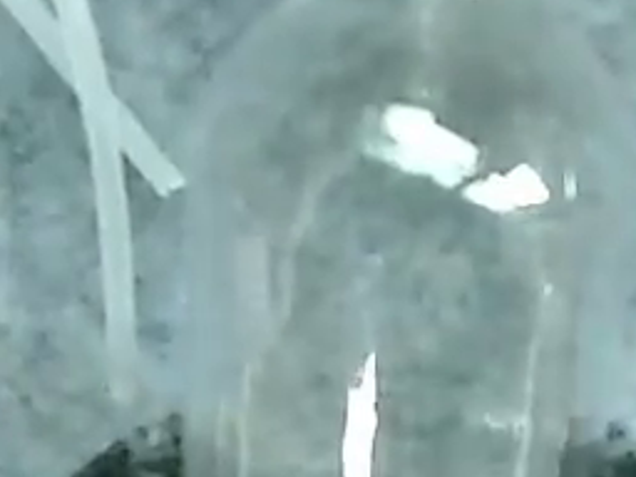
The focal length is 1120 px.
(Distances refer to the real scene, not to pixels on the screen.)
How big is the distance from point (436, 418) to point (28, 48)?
5.8 cm

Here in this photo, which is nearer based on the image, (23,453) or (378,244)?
(378,244)

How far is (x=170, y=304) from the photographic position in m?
0.13

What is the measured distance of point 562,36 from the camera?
0.363ft

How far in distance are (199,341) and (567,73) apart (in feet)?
0.16

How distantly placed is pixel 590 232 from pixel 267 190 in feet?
0.11

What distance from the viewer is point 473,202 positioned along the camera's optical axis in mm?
112

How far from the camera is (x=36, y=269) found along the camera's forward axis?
12.9 centimetres

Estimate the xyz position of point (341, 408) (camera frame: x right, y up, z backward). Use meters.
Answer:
(0.003, -0.018, -0.118)

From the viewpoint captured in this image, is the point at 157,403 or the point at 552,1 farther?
the point at 157,403

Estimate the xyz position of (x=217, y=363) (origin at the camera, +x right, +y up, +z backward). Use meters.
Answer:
(-0.011, -0.013, -0.122)

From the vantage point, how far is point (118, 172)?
0.12 meters

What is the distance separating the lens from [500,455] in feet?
0.39

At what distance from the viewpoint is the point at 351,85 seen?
4.33 inches

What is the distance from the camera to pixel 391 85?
11.0 centimetres

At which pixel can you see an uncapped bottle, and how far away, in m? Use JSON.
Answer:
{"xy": [416, 219], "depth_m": 0.112}

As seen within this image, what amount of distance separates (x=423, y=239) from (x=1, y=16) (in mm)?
50
